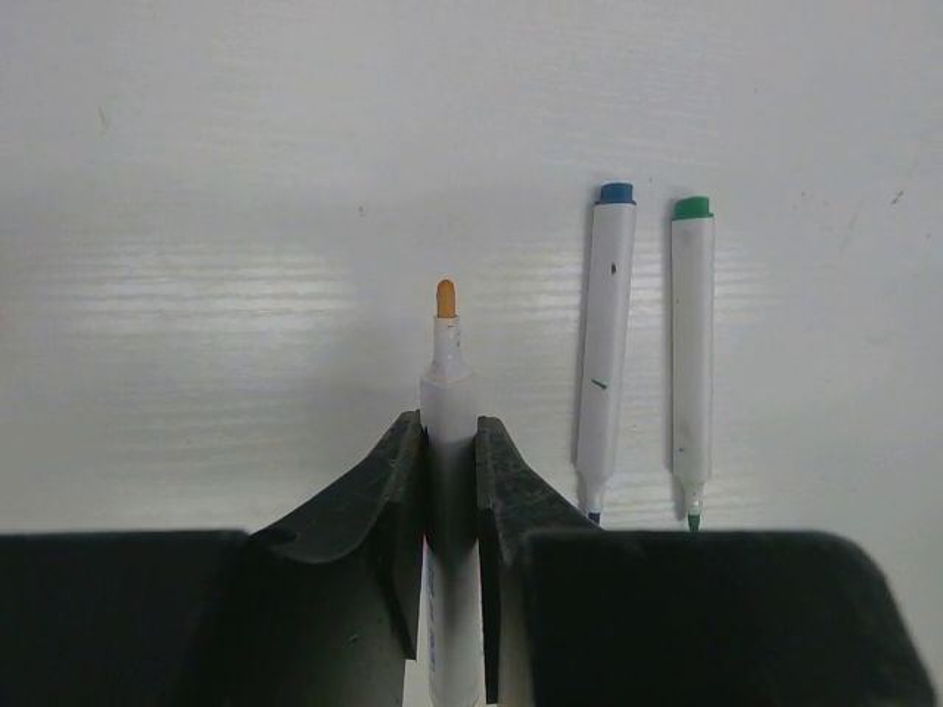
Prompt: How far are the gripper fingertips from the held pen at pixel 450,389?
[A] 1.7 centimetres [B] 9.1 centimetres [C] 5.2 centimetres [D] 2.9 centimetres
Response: [D]

